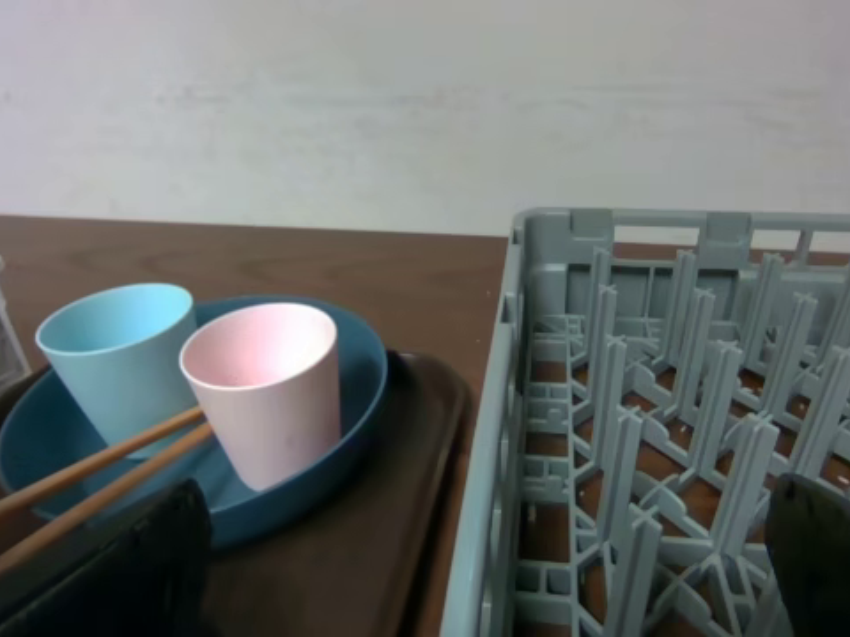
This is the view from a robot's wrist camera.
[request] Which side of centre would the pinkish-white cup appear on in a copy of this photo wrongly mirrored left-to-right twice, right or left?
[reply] Left
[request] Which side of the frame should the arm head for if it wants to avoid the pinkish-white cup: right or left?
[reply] Right
